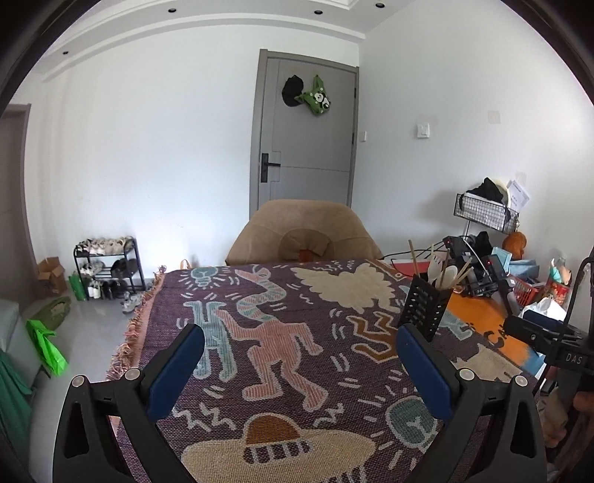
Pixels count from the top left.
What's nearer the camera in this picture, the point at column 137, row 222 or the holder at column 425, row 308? holder at column 425, row 308
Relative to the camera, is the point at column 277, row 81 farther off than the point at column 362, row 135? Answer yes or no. no
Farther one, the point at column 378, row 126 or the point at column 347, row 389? point at column 378, row 126
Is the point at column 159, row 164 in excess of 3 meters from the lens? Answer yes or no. no
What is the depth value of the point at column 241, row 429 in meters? 0.22
